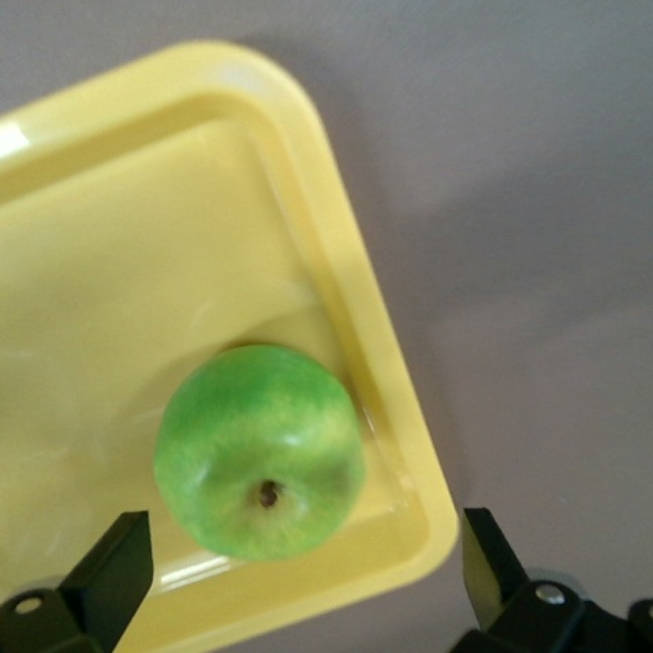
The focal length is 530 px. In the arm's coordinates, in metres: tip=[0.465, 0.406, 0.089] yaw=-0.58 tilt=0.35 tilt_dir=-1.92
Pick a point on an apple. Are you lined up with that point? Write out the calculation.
Apple: pixel (261, 450)
Spot straight below the gripper: (304, 470)
Offset right in the image ≈ -0.015 m
Offset up in the image ≈ 0.010 m
Image right, in the arm's axes = (cos(yaw), sin(yaw)) = (cos(-0.58), sin(-0.58)) = (0.836, -0.548)
Image up, in the arm's axes = (-sin(yaw), cos(yaw)) = (0.548, 0.836)
Move = offset right · image right + offset up · image up = -0.015 · (0.836, -0.548) + 0.010 · (0.548, 0.836) = (-0.007, 0.017) m
Target = tip + move = (0.465, 0.406) + (-0.007, 0.017) = (0.458, 0.423) m
Length of the move = √((-0.007)² + 0.017²) = 0.018 m
Lined up (within 0.02 m)? 0.018 < 0.02, so yes
